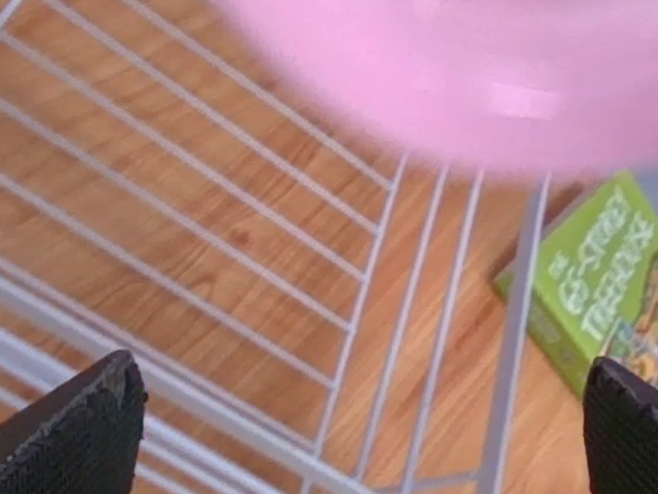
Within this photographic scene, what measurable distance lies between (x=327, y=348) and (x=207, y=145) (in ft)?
0.362

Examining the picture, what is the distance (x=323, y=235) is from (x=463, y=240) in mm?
90

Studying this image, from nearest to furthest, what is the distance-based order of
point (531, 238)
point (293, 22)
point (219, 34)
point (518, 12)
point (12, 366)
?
point (293, 22)
point (518, 12)
point (12, 366)
point (219, 34)
point (531, 238)

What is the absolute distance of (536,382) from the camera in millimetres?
507

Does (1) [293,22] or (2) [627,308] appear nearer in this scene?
(1) [293,22]

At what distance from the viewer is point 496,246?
538 mm

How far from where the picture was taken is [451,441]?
457 mm

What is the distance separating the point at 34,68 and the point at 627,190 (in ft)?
1.157

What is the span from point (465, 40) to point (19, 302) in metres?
0.223

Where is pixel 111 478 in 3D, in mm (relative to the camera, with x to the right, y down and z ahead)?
(-30, 32, 132)

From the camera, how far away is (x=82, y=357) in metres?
0.373

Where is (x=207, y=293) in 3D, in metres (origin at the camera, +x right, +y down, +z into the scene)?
(-0.052, 0.020, 0.418)

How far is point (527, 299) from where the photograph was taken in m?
0.501

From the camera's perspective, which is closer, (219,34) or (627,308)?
(219,34)

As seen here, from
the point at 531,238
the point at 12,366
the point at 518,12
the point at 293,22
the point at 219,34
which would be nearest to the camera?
the point at 293,22

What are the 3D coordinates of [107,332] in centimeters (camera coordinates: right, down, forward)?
(-8.7, 3.4, 38.3)

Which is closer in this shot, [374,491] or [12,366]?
[12,366]

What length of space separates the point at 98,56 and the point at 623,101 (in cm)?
28.4

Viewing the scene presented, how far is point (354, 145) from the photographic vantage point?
51.0 cm

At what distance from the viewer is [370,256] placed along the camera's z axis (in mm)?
480

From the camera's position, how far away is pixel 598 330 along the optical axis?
51.5 cm

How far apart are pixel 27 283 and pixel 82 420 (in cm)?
26.9

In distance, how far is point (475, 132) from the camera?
0.210m
